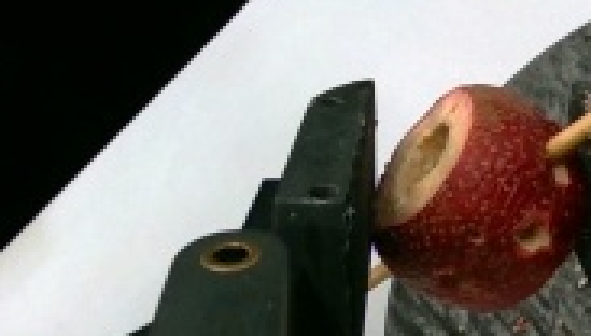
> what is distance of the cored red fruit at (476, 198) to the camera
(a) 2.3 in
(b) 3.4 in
(b)
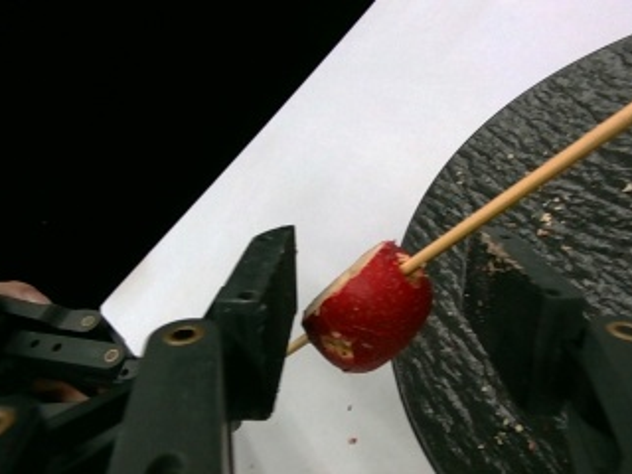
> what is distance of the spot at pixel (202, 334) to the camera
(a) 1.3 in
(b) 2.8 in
(b)
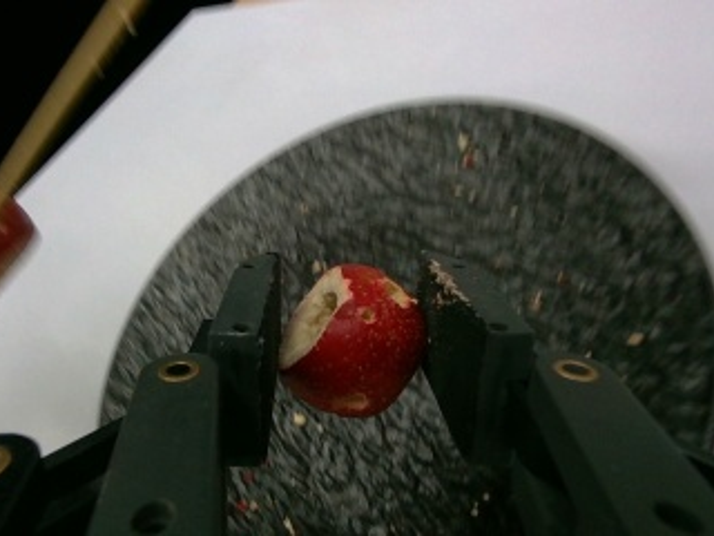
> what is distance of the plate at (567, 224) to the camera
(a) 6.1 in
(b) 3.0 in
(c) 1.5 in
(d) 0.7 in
(a)
